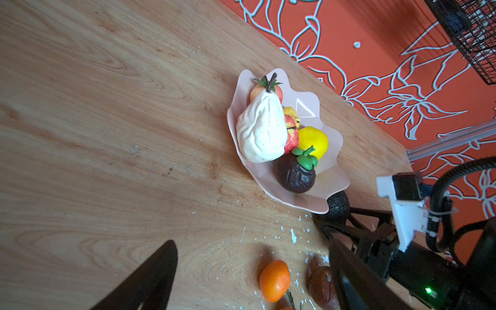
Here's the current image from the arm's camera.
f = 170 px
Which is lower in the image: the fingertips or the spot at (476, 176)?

the fingertips

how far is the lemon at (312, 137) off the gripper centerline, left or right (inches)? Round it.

right by 4

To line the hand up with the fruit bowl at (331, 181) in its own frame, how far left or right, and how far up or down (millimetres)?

right by 144; down by 99

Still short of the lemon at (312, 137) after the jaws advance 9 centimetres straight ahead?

yes

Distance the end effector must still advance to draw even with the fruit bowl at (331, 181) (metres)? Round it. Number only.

0.19

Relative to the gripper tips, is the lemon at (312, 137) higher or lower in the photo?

higher

